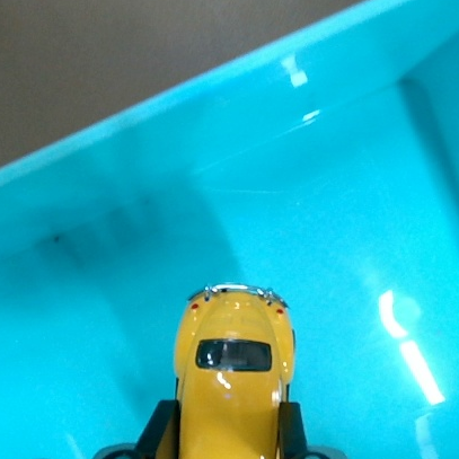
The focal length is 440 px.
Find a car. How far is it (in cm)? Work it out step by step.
Pixel: (236, 335)
Edges: (181, 409), (278, 415)
Span in pixels = √((278 − 181)² + (415 − 409)²) = 97 px
True span ≈ 3.4 cm
Depth = focal length × true span / span in pixels = 440 × 3.4 / 97 = 15.4 cm
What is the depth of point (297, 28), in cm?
21.4
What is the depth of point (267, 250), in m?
0.226
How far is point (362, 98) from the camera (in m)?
0.217
